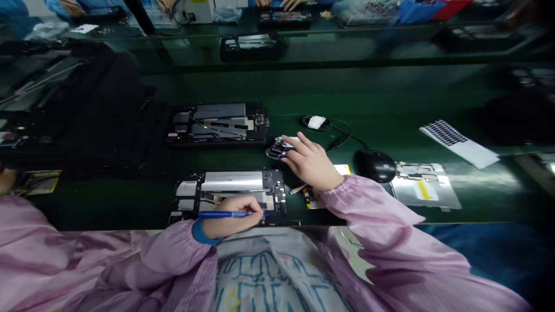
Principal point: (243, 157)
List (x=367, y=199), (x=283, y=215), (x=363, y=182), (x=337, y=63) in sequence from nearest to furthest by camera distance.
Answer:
(x=367, y=199) → (x=363, y=182) → (x=283, y=215) → (x=337, y=63)

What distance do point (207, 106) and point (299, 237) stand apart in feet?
1.653

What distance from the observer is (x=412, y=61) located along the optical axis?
1.103m

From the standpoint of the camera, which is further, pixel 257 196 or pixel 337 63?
pixel 337 63

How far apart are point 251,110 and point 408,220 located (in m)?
0.401

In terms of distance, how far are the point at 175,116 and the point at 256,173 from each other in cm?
29.5

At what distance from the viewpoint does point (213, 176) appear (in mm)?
326

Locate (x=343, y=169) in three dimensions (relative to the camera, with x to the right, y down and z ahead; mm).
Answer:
(250, 38, 348)

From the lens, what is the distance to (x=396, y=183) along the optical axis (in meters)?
0.332

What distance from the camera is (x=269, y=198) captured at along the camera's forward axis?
0.992 feet

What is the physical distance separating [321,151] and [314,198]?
5.65 inches

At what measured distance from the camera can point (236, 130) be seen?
0.348 meters

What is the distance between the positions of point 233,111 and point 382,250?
0.464 metres

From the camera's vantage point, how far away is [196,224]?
24.5 centimetres

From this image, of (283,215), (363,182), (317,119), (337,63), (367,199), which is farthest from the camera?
(337,63)

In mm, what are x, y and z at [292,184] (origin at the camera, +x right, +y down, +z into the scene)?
(124, 88, 355)

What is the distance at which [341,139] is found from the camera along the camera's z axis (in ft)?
1.260

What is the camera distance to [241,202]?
9.33 inches

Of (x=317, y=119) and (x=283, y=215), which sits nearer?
(x=283, y=215)

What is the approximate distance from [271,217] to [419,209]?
34.5 centimetres

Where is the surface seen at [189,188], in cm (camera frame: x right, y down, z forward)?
(-12.4, 9.0, 31.7)

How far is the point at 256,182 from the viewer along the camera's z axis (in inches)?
12.52

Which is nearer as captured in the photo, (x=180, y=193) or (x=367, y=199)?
(x=367, y=199)
